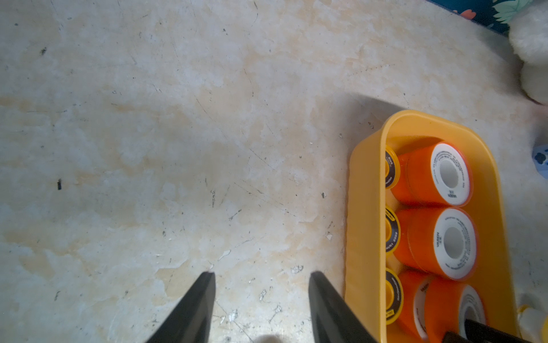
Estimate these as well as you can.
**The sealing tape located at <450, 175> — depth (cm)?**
22.4cm.

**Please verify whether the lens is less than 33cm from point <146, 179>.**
Yes.

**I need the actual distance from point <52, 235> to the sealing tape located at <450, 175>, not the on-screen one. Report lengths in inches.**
16.0in.

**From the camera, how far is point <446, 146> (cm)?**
22.4cm.

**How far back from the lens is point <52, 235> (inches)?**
6.5in.

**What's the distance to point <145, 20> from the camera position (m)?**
0.219m.

